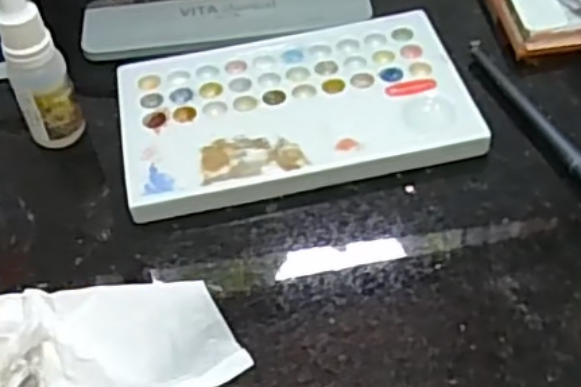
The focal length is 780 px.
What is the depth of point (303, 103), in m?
0.350
